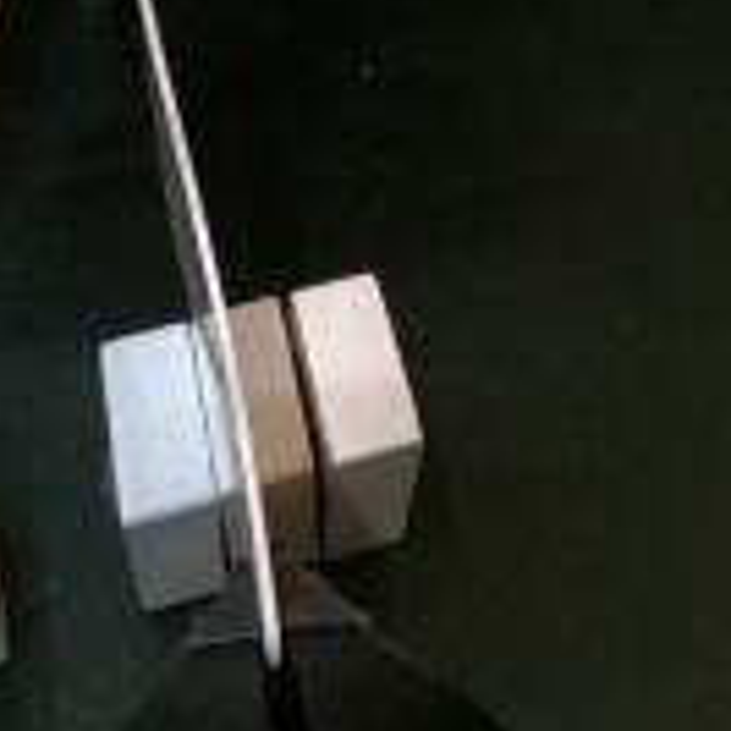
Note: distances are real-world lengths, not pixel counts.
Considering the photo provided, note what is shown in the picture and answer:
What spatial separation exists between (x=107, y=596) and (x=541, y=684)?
0.104 metres

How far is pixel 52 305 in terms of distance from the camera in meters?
0.239

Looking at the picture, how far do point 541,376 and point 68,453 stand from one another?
126 millimetres

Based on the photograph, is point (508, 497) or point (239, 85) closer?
point (508, 497)

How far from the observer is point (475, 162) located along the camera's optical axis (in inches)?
10.60

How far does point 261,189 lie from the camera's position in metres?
0.261

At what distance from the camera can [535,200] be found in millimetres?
264

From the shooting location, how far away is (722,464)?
0.230 m

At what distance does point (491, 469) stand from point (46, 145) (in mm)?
155

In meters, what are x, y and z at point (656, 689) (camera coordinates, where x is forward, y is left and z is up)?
(0.202, -0.067, -0.056)

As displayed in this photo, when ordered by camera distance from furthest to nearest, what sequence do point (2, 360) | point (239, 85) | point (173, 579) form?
point (239, 85), point (2, 360), point (173, 579)

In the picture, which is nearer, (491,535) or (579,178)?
(491,535)

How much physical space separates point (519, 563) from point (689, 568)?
4.1 centimetres

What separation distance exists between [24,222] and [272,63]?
0.288 ft

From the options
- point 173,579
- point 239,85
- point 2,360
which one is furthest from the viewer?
point 239,85

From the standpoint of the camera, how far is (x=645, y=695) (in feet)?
0.661

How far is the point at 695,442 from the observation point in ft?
0.760

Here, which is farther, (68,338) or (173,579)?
(68,338)

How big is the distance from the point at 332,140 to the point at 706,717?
0.519 ft

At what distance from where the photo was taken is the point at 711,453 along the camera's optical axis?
23.1cm

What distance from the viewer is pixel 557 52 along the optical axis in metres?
0.291

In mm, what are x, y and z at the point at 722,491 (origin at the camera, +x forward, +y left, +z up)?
(226, -89, -24)

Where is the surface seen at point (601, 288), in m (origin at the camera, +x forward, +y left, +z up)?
(0.251, -0.065, 0.015)
